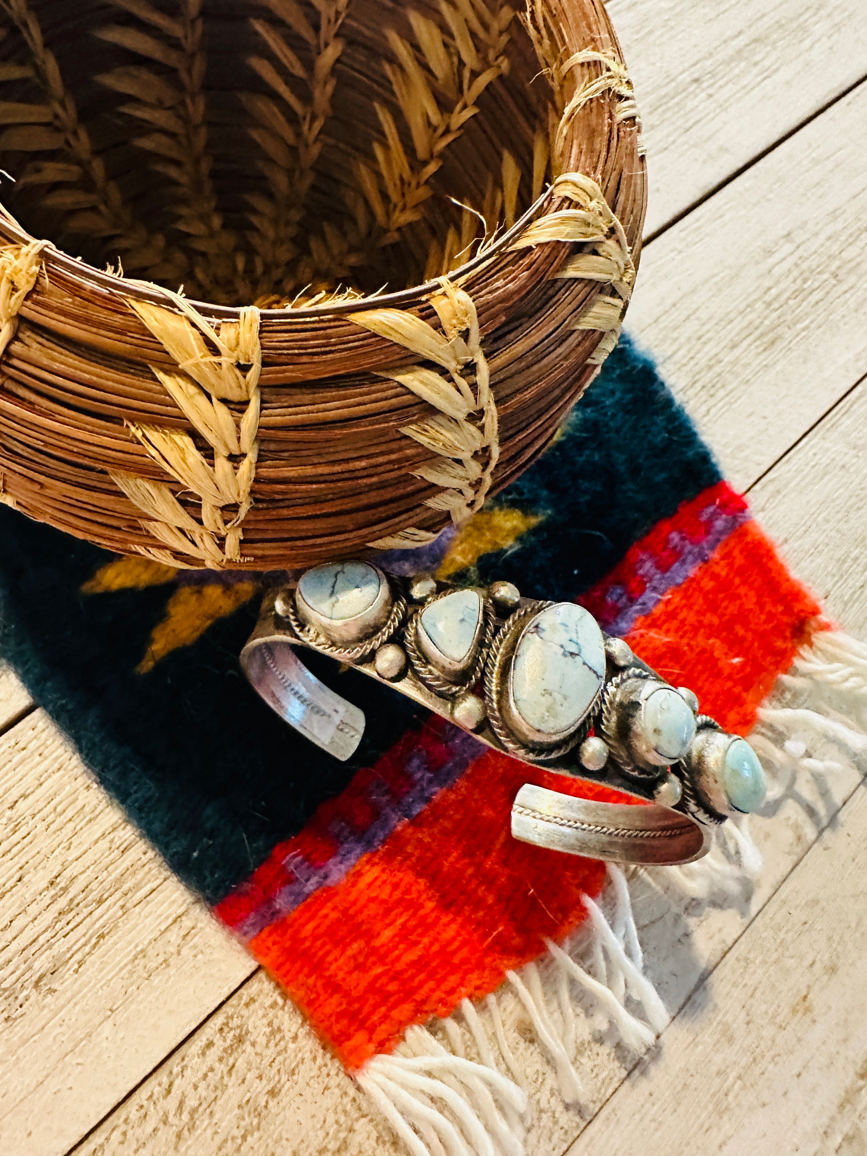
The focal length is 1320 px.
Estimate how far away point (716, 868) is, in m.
0.208
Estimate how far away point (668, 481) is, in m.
0.224
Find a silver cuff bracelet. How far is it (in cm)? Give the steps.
Pixel: (513, 704)
Endpoints: (268, 598), (759, 806)
Size in pixels = sqrt((759 - 268)^2 + (806 - 598)^2) = 533 px
Physical size: about 6.6 cm
Distance from the camera = focal length * physical size / size in pixels = 1320 * 6.6 / 533 = 16.3 cm
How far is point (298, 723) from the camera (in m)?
0.195
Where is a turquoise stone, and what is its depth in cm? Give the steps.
Pixel: (557, 668)
Endpoints: (544, 733), (572, 602)
Size in pixels = sqrt((572 - 544)^2 + (733 - 602)^2) = 134 px
Physical size: about 1.6 cm
Distance from the camera = focal length * physical size / size in pixels = 1320 * 1.6 / 134 = 15.8 cm
